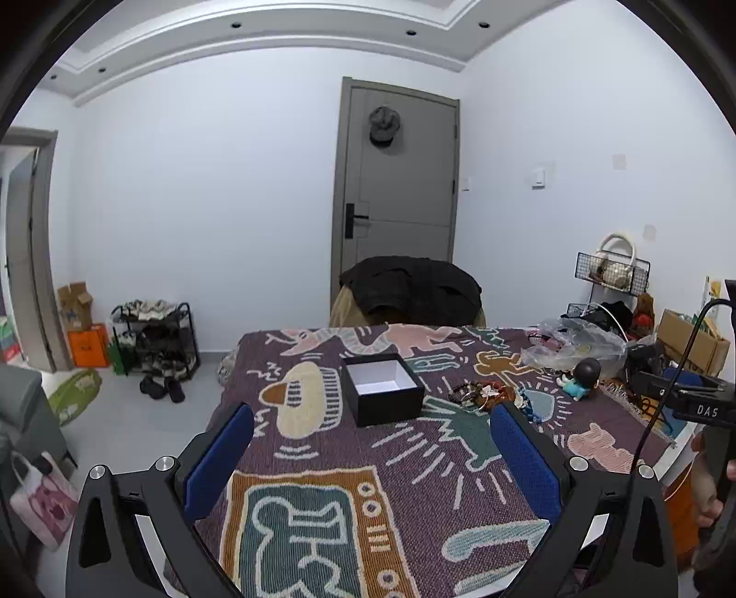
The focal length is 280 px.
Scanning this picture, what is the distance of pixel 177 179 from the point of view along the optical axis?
1383mm

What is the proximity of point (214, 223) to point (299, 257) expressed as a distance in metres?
0.64

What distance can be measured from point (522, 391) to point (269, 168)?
1.79m

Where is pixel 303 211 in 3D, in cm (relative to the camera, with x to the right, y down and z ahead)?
(-42.9, -69.8, 169.5)

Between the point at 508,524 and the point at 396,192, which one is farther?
the point at 396,192

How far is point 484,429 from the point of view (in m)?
0.39

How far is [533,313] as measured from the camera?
123.0 cm

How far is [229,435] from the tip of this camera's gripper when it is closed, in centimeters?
6.7

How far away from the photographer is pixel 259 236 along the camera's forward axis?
1679 mm

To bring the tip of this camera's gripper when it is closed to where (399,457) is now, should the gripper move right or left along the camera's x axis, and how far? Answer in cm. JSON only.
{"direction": "right", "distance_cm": 3.9}

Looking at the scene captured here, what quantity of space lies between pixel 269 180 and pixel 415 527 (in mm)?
1865

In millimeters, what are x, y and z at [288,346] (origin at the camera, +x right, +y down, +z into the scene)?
(-188, 60, 631)

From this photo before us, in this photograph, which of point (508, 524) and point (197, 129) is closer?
point (508, 524)

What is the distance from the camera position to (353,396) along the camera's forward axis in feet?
1.35

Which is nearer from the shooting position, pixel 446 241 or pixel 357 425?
pixel 357 425

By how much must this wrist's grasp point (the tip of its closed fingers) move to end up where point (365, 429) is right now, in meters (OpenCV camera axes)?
(-0.007, 0.126, 0.264)

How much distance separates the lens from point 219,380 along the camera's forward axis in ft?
5.57

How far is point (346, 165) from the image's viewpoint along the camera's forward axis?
5.369 ft

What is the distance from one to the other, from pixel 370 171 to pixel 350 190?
0.608 feet

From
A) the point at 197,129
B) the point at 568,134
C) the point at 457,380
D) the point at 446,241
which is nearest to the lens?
the point at 457,380

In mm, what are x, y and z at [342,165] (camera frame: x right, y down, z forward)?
(-181, -994, 1631)

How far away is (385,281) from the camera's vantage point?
0.89 meters

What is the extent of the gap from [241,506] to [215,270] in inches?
69.87

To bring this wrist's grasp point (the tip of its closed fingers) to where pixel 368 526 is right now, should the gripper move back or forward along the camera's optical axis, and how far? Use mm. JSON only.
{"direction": "forward", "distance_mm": 109}

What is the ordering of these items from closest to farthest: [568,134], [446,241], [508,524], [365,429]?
1. [508,524]
2. [365,429]
3. [568,134]
4. [446,241]

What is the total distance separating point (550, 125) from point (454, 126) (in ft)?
3.11

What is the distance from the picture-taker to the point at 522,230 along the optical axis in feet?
4.12
